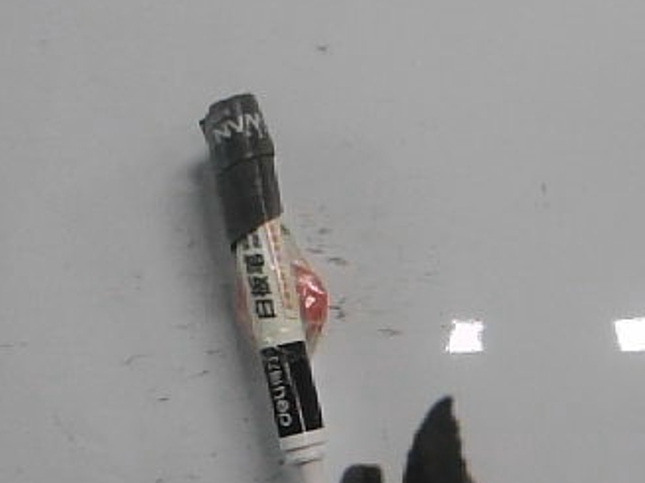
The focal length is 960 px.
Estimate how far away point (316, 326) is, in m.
0.321
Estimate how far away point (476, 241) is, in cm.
33.1
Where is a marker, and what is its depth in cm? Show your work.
Location: (271, 265)
Edge pixels: (229, 99), (323, 450)
Apparent span = √((323 - 229)² + (450 - 99)²) = 363 px
Actual span ≈ 11.4 cm
Depth = focal length × actual span / apparent span = 960 × 11.4 / 363 = 30.1 cm
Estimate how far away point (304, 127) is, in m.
0.333
